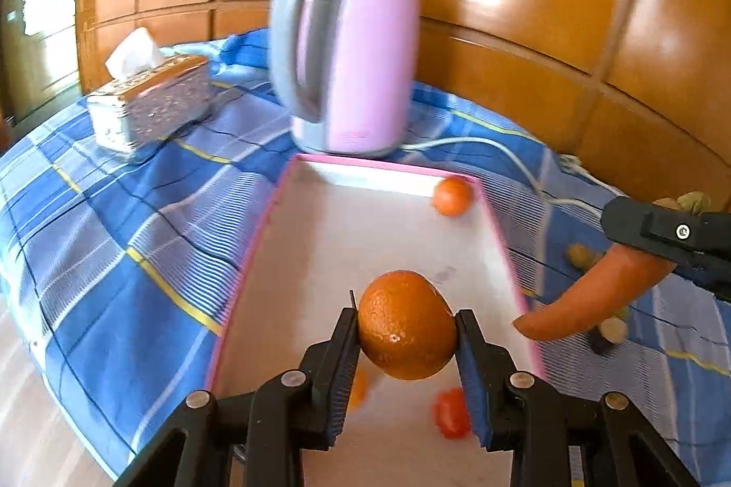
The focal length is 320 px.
(1) Which is safer from a crop that removes the top part of the photo, the orange fruit located at (407, 322) or the red tomato located at (450, 408)?
A: the orange fruit
B: the red tomato
Solution: B
(2) After applying np.flipud to the image, which would appear higher, the red tomato located at (450, 408) or the orange fruit located at (407, 322)?
A: the orange fruit
B: the red tomato
Solution: B
